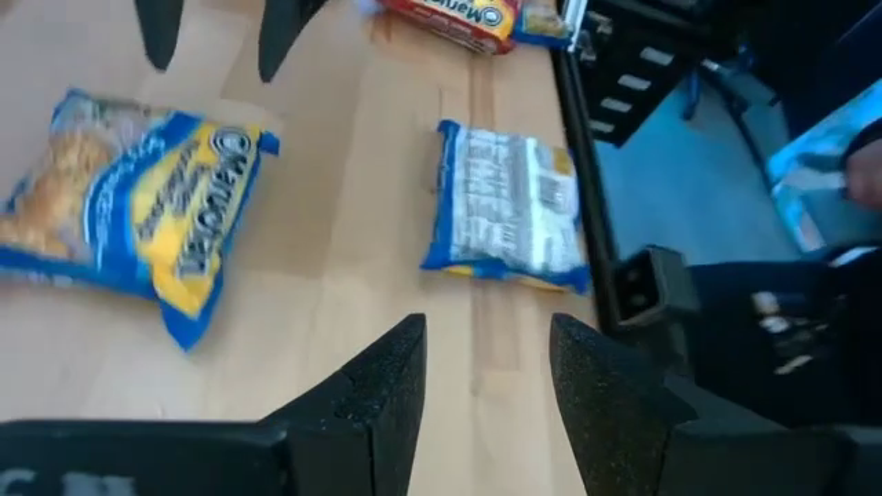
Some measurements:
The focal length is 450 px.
how much do we shift the wrist sideways to center the fingers on the blue-white packet at pixel 503,208
[m] Answer in JSON. Positive means right.
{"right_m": 0.029}
would 0.4 m of forward travel leave the gripper short of the blue-white packet at pixel 503,208
Answer in JSON.
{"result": false}
